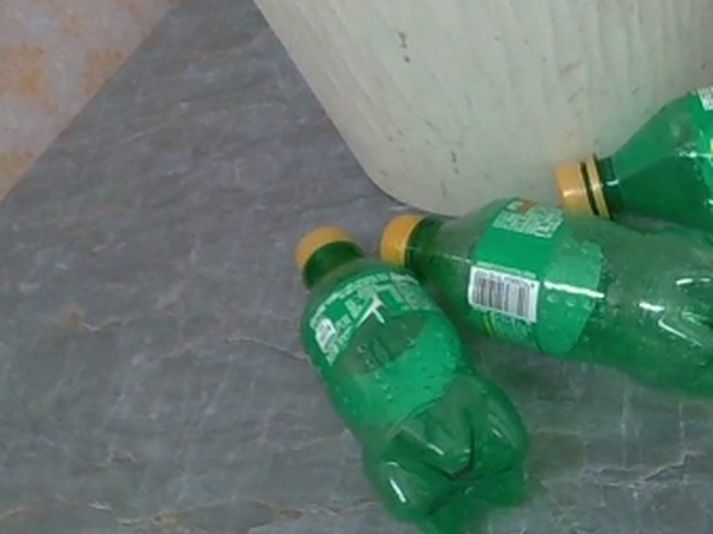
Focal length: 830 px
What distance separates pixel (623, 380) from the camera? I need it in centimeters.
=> around 34.6 centimeters
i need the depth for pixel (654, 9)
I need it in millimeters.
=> around 346 millimeters
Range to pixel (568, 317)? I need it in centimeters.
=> around 32.0 centimeters
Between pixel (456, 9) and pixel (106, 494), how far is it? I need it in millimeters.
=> around 286 millimeters
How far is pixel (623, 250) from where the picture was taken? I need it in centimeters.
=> around 31.5 centimeters
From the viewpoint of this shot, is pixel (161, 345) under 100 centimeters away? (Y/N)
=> Y
